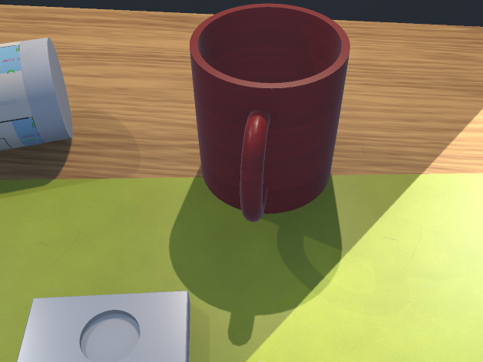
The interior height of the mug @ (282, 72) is 3.1 inches.
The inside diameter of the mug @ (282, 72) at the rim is 2.7 inches.
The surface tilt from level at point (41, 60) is 22 degrees.
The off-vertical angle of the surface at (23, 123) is 3 degrees.
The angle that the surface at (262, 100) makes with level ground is 90 degrees.
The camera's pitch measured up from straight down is 45 degrees.
